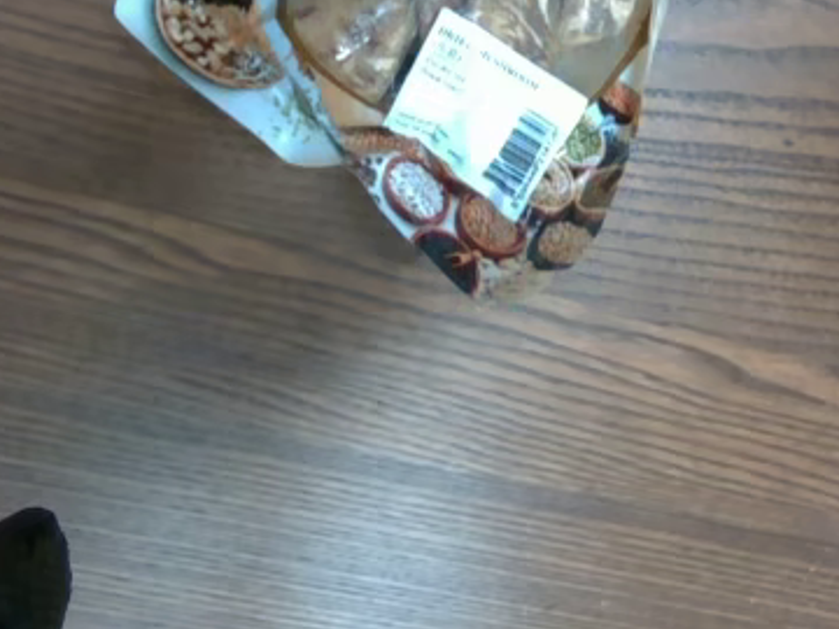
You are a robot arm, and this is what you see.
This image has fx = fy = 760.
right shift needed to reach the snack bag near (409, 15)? No.
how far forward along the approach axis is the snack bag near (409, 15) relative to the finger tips ~5.4 inches.
